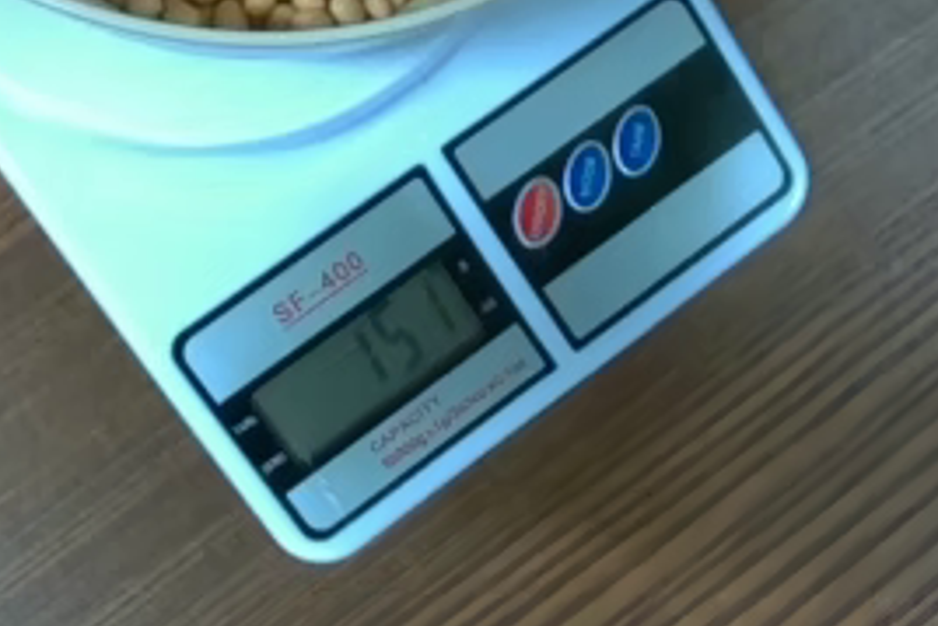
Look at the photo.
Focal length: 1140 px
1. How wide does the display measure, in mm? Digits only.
20
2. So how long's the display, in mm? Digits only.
50
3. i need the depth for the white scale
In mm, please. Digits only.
250
